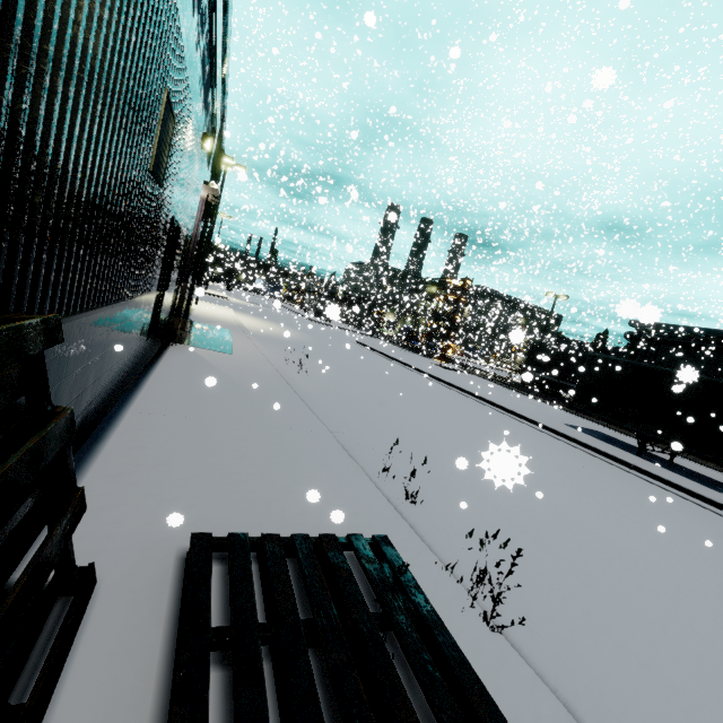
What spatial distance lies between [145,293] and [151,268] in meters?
0.46

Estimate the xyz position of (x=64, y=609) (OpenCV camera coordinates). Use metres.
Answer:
(-1.97, 1.65, 2.40)

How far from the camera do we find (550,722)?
2.55m

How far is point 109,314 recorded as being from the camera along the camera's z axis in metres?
4.19

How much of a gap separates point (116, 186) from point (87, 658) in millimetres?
3749

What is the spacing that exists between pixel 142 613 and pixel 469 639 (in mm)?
2571

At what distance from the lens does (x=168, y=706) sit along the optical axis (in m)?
2.02

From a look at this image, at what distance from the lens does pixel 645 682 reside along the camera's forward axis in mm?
3498

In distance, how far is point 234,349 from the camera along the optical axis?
12922 mm

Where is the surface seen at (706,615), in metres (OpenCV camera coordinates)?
(4.76, 3.50, 4.98)

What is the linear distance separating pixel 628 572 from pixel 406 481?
11.8 ft

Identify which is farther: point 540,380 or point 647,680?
point 540,380

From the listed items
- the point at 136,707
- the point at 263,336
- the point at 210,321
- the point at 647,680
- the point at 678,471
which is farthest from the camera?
the point at 263,336

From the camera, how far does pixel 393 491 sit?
17.4 ft

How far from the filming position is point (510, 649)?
3.11 metres

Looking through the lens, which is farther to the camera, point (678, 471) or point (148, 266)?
point (678, 471)

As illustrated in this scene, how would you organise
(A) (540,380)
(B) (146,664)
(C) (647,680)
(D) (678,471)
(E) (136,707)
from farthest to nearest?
(A) (540,380) > (D) (678,471) > (C) (647,680) > (B) (146,664) > (E) (136,707)

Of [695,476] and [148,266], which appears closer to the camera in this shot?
[148,266]

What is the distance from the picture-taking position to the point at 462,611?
3355 millimetres

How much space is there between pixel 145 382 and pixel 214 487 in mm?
3922

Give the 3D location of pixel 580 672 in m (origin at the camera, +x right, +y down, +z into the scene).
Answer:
(1.99, 2.83, 3.28)

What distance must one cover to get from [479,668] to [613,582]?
143 inches

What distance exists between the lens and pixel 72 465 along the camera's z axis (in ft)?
7.84
